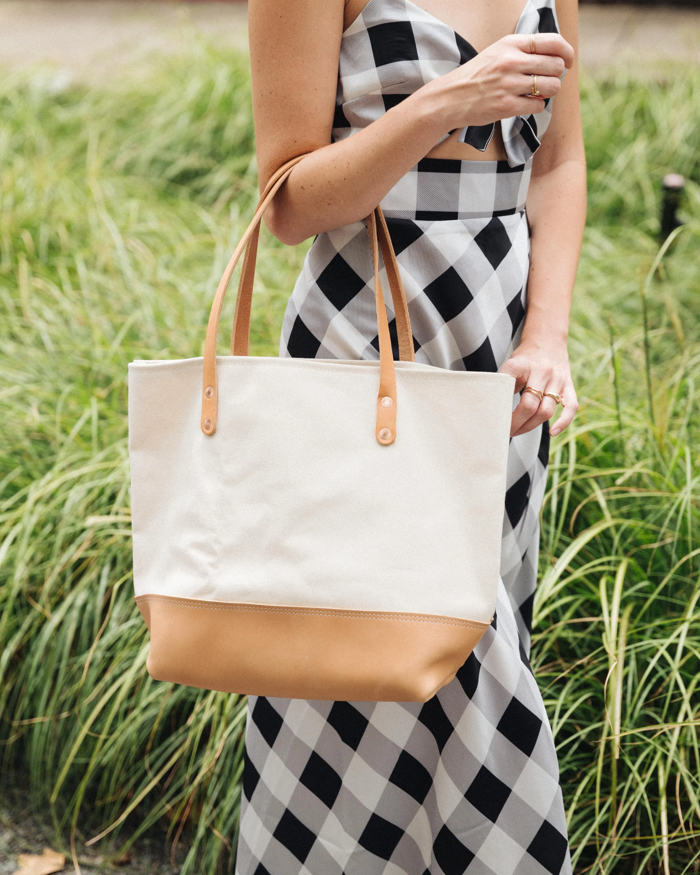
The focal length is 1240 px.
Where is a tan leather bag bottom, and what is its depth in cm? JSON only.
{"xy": [304, 650], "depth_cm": 134.0}
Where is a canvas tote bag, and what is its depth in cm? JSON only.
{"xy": [317, 510], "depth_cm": 132.4}
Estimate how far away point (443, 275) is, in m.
1.454
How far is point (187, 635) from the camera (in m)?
1.368
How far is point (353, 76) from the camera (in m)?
1.387
